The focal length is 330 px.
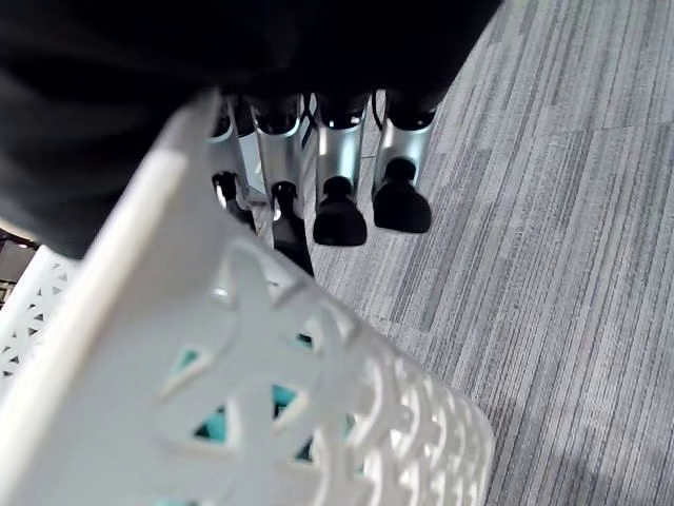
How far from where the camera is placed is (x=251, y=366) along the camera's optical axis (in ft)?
0.258

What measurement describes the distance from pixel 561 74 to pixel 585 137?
6.33 inches

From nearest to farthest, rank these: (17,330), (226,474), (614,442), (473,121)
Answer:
(226,474)
(17,330)
(614,442)
(473,121)

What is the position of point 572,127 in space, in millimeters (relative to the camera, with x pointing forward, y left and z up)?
(590, -433, 260)

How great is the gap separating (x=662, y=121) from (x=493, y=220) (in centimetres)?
27.5

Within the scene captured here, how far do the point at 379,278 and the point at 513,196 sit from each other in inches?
12.04

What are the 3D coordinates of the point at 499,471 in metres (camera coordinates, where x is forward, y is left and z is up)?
(0.494, -0.254, -0.296)

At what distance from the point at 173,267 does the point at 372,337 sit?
2.84 inches

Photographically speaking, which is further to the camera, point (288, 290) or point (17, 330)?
point (17, 330)

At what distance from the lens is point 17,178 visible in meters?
0.056

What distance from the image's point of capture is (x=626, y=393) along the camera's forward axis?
1.442ft

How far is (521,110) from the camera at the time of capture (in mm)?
665

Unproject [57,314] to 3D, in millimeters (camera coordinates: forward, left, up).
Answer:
(188, 154, -24)

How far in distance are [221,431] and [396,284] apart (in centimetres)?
66.1

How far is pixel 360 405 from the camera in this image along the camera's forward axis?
11.0cm

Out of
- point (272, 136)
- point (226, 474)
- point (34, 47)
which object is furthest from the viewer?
point (272, 136)

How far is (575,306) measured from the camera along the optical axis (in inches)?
19.82

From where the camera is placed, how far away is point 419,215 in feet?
0.411

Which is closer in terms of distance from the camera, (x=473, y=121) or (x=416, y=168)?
(x=416, y=168)

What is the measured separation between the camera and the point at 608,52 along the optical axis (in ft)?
1.946

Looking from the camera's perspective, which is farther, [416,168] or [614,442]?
[614,442]

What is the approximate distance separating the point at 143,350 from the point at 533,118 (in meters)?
0.788

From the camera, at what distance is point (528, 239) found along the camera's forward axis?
0.577 meters
